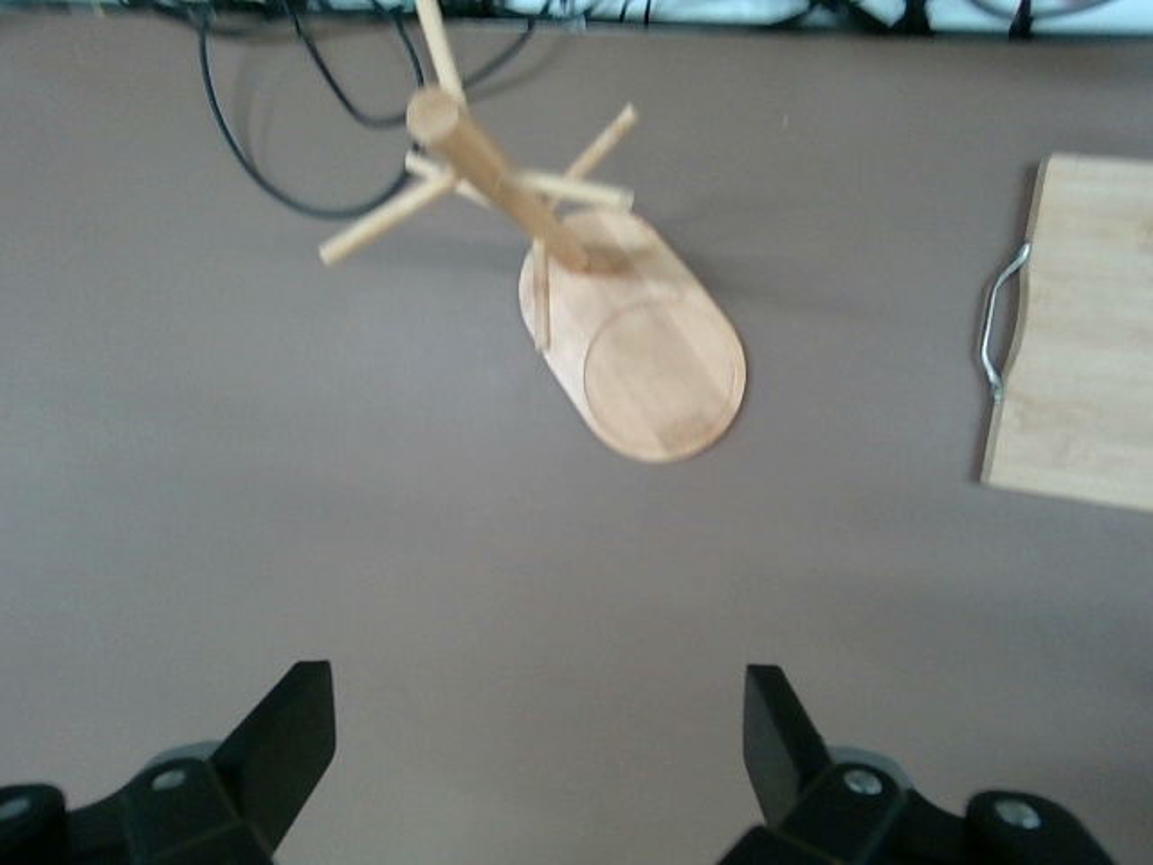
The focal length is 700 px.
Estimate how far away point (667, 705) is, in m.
0.575
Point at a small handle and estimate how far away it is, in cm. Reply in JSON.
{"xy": [1027, 247], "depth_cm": 49.9}
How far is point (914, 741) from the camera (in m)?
0.538
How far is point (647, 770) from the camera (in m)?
0.579
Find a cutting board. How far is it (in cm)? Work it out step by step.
Position in the image: (1071, 431)
Edge pixels: (1066, 496), (1116, 159)
Apparent span = √((1116 − 1066)² + (496 − 159)²) = 341 px
Actual span ≈ 23.8 cm
Distance from the camera = focal length × actual span / apparent span = 700 × 23.8 / 341 = 48.9 cm
